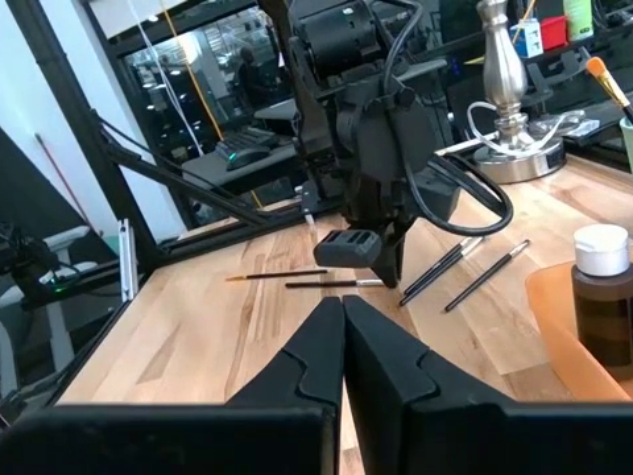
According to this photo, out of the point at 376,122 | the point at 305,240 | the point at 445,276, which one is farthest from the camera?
the point at 305,240

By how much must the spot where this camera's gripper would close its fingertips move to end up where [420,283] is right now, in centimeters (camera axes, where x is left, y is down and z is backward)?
(-10.2, 3.0, -35.0)

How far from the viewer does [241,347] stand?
0.455m

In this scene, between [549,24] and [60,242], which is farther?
[549,24]

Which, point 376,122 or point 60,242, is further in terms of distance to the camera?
point 60,242

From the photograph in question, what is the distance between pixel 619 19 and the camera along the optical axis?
2338 mm

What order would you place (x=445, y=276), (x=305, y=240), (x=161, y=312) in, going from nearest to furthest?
(x=445, y=276) → (x=161, y=312) → (x=305, y=240)

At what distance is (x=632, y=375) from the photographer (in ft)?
0.893

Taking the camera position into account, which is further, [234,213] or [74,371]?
[234,213]

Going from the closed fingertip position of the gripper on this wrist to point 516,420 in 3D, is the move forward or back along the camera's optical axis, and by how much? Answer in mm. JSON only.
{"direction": "back", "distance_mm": 74}

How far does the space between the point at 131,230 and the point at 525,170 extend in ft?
2.112

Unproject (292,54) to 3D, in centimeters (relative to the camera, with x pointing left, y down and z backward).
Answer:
(2.1, -15.8, -37.0)

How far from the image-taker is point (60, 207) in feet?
9.033

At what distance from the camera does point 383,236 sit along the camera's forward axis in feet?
1.342

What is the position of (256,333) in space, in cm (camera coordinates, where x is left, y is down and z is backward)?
(6.7, 10.6, -47.4)

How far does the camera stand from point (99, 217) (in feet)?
11.068

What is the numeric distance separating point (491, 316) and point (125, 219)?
0.619 metres

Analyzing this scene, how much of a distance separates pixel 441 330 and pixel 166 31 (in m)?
3.982

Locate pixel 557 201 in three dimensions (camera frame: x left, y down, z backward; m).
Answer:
(-0.297, -0.045, -0.533)

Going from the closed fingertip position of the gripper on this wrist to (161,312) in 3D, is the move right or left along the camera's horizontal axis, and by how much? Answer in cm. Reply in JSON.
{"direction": "left", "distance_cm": 23.1}

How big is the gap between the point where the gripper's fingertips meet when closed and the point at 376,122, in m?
0.230

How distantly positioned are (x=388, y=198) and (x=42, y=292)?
739 mm

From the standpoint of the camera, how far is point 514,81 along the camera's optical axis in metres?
0.609

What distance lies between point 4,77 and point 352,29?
11.817ft

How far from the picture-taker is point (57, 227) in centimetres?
258.2

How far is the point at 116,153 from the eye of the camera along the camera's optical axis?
702 millimetres

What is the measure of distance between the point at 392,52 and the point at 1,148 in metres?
2.966
